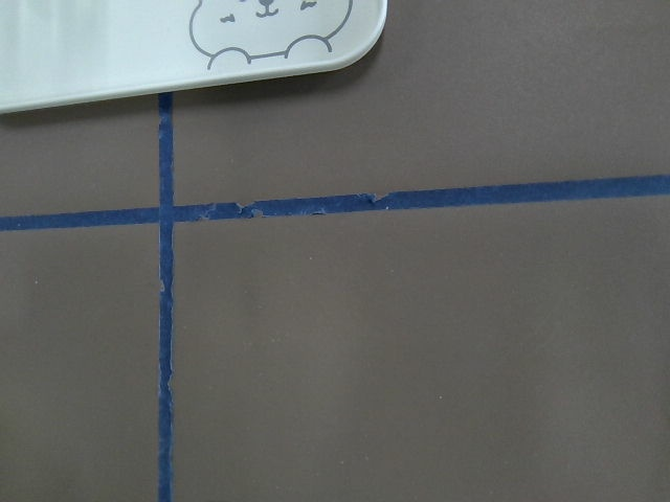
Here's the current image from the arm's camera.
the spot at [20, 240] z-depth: 13 in
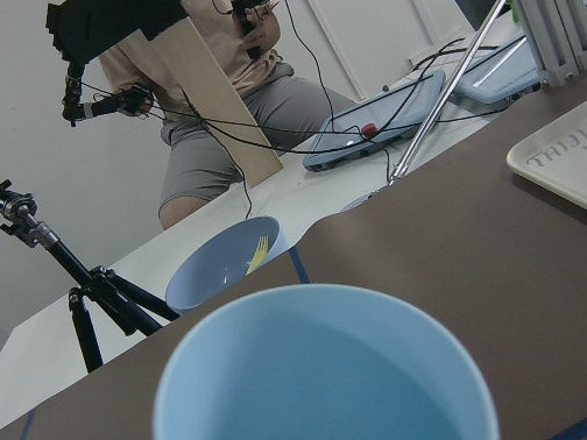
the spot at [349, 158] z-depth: 42 in
